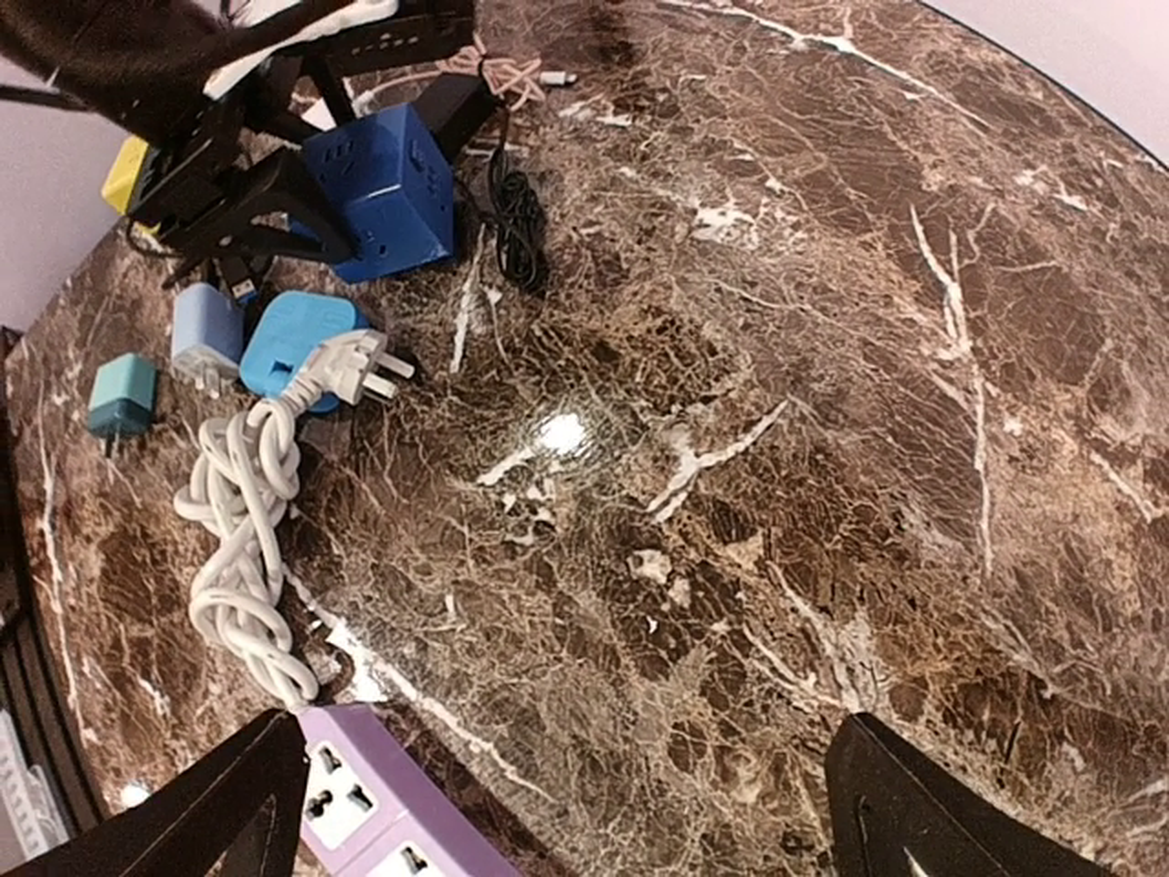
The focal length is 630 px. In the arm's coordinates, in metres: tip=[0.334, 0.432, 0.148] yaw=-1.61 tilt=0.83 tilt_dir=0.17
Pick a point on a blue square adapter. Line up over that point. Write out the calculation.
Blue square adapter: at (379, 165)
Where the gripper would land: (649, 705)
Error right in the picture ≈ -0.102 m
Error up in the picture ≈ 0.219 m
Picture right, in the arm's axes = (cos(yaw), sin(yaw)) = (cos(-1.61), sin(-1.61)) = (-0.039, -0.999)
Picture up, in the arm's axes = (-sin(yaw), cos(yaw)) = (0.999, -0.039)
Move = error right · picture right + error up · picture up = -0.102 · (-0.039, -0.999) + 0.219 · (0.999, -0.039) = (0.223, 0.093) m
Target = tip + move = (0.334, 0.432) + (0.223, 0.093) = (0.557, 0.525) m
Length of the move = √(0.223² + 0.093²) = 0.242 m
Lined up already (within 0.02 m)? 0.242 ≥ 0.02, so no
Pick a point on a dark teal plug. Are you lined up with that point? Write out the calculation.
Dark teal plug: at (119, 401)
Where the gripper would land: (649, 705)
Error right in the picture ≈ -0.294 m
Error up in the picture ≈ 0.144 m
Picture right, in the arm's axes = (cos(yaw), sin(yaw)) = (cos(-1.61), sin(-1.61)) = (-0.039, -0.999)
Picture up, in the arm's axes = (-sin(yaw), cos(yaw)) = (0.999, -0.039)
Move = error right · picture right + error up · picture up = -0.294 · (-0.039, -0.999) + 0.144 · (0.999, -0.039) = (0.155, 0.288) m
Target = tip + move = (0.334, 0.432) + (0.155, 0.288) = (0.489, 0.720) m
Length of the move = √(0.155² + 0.288²) = 0.327 m
Lined up (within 0.02 m)? 0.327 ≥ 0.02, so no
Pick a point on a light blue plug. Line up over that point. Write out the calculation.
Light blue plug: at (298, 320)
Where the gripper would land: (649, 705)
Error right in the picture ≈ -0.166 m
Error up in the picture ≈ 0.176 m
Picture right, in the arm's axes = (cos(yaw), sin(yaw)) = (cos(-1.61), sin(-1.61)) = (-0.039, -0.999)
Picture up, in the arm's axes = (-sin(yaw), cos(yaw)) = (0.999, -0.039)
Move = error right · picture right + error up · picture up = -0.166 · (-0.039, -0.999) + 0.176 · (0.999, -0.039) = (0.182, 0.159) m
Target = tip + move = (0.334, 0.432) + (0.182, 0.159) = (0.516, 0.591) m
Length of the move = √(0.182² + 0.159²) = 0.242 m
Lined up already (within 0.02 m)? 0.242 ≥ 0.02, so no
